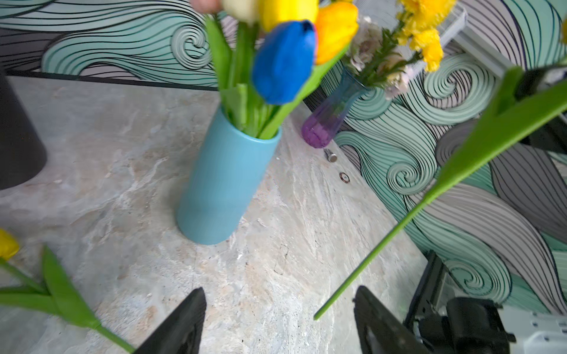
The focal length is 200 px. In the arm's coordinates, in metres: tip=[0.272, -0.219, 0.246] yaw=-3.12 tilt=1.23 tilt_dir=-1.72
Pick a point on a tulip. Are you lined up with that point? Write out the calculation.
Tulip: pixel (286, 53)
Where the gripper would land, going straight down: (196, 340)
Gap right in the image ≈ -0.027 m (measured in the arm's xy plane; from this camera angle, the point appears right of the landing spot)
Gap up in the image ≈ 0.089 m
Image right, in the arm's axes = (cos(yaw), sin(yaw)) = (cos(-3.12), sin(-3.12)) = (-1.000, -0.022)
Image up, in the arm's axes = (-sin(yaw), cos(yaw)) = (0.022, -1.000)
Move = gap right × image right + gap up × image up = -0.027 × (-1.000, -0.022) + 0.089 × (0.022, -1.000) = (0.029, -0.088) m
Goal = tip + move = (0.272, -0.219) + (0.029, -0.088) = (0.301, -0.307) m
Length of the move = √(0.029² + (-0.088)²) = 0.093 m
Lined up (within 0.02 m)? 0.093 ≥ 0.02, so no
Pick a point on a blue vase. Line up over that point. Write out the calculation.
Blue vase: pixel (235, 156)
Where the gripper would land, going straight down: (196, 340)
Gap right in the image ≈ -0.026 m (measured in the arm's xy plane; from this camera angle, the point appears right of the landing spot)
Gap up in the image ≈ 0.127 m
Image right, in the arm's axes = (cos(yaw), sin(yaw)) = (cos(-3.12), sin(-3.12)) = (-1.000, -0.022)
Image up, in the arm's axes = (-sin(yaw), cos(yaw)) = (0.022, -1.000)
Move = gap right × image right + gap up × image up = -0.026 × (-1.000, -0.022) + 0.127 × (0.022, -1.000) = (0.029, -0.126) m
Goal = tip + move = (0.272, -0.219) + (0.029, -0.126) = (0.301, -0.345) m
Length of the move = √(0.029² + (-0.126)²) = 0.129 m
Lined up to begin with (within 0.02 m)? 0.129 ≥ 0.02, so no
